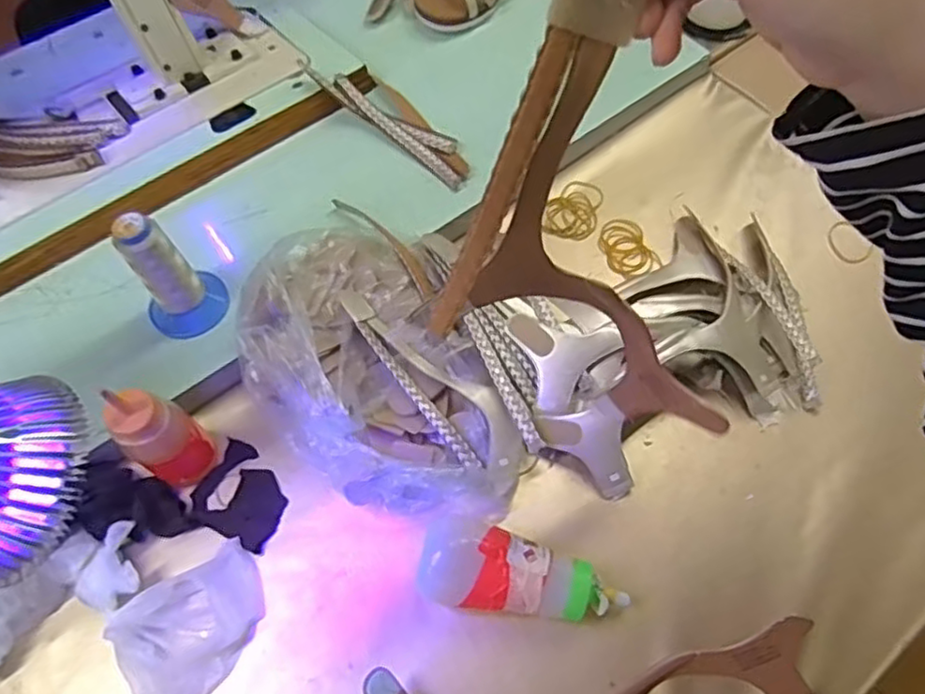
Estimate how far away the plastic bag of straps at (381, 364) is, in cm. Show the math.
Endpoints: (339, 205), (487, 516)
Real size ≈ 28.4 cm
Apparent size = √((487 − 339)² + (516 − 205)²) = 344 px
Focal length ≈ 670 px
Distance from the camera = focal length × real size ÷ apparent size = 670 × 28.4 ÷ 344 = 55.3 cm
